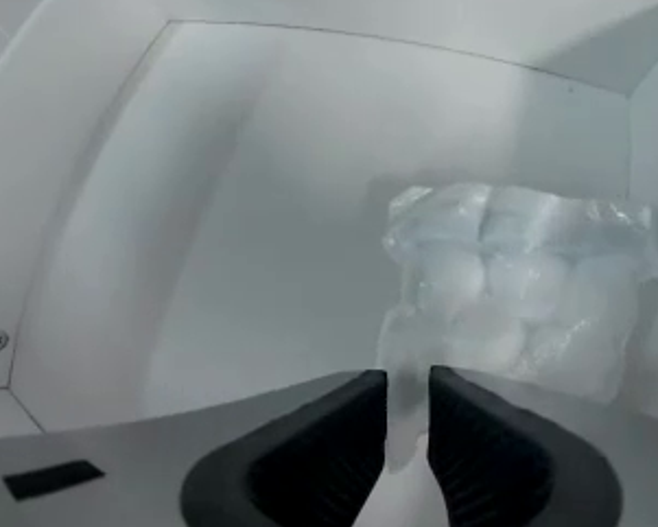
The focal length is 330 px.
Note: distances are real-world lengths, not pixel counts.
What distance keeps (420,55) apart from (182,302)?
6.47 inches

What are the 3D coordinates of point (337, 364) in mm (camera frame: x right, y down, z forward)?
(3, 41, 135)

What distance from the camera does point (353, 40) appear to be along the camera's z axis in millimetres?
146

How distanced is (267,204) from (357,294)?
0.188ft

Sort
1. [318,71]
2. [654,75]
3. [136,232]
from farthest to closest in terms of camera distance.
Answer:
1. [136,232]
2. [318,71]
3. [654,75]

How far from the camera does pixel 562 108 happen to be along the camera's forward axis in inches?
4.42

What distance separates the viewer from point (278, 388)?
0.147 meters

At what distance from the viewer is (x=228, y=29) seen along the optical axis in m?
0.171

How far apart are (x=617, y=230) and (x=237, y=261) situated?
15.9 centimetres

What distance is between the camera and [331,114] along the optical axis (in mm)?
145

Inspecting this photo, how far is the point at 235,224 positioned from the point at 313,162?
46 mm

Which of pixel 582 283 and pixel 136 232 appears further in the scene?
pixel 136 232

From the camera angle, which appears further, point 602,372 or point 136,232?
point 136,232

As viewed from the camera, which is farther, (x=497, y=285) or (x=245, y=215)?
(x=245, y=215)

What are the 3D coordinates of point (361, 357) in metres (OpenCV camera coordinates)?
(0.012, 0.038, 0.133)

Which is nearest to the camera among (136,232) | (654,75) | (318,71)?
(654,75)

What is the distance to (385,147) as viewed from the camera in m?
0.136

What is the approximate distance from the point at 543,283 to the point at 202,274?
0.475ft

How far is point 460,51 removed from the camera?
0.127 m

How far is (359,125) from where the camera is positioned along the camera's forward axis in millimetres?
140

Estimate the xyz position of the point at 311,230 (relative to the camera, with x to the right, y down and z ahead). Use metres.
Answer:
(-0.008, -0.014, 0.143)

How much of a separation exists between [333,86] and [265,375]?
0.135m

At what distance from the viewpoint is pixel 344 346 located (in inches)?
5.31
